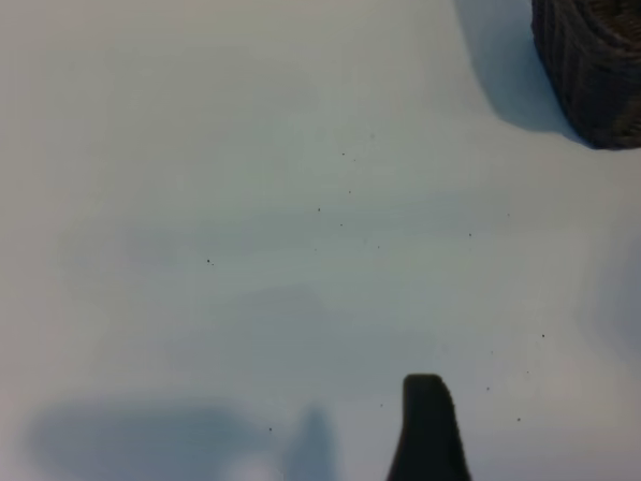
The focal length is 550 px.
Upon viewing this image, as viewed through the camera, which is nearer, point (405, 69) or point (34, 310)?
point (34, 310)

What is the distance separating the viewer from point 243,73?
1.353 ft

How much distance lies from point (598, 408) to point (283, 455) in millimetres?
165

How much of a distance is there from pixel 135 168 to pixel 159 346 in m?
0.126

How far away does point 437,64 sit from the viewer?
1.375 ft

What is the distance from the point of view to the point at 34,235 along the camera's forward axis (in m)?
0.341

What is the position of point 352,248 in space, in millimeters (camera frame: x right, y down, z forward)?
(20, 5, 338)

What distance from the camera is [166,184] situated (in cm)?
36.1

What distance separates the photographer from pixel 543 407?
0.293 metres

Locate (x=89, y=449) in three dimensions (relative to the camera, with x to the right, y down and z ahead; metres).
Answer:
(-0.115, 0.104, 0.283)

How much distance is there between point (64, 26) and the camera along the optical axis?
0.437 metres

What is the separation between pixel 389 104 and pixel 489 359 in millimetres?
192

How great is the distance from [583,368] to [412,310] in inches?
3.76

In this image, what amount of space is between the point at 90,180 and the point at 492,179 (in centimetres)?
26.2

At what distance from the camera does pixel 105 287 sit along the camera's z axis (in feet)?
1.066

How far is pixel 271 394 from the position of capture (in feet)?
0.970

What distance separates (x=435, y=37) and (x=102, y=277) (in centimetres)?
30.3

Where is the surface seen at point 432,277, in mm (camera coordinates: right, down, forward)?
(66, 22, 329)

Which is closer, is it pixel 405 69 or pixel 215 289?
pixel 215 289

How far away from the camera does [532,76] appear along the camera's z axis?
1.356ft
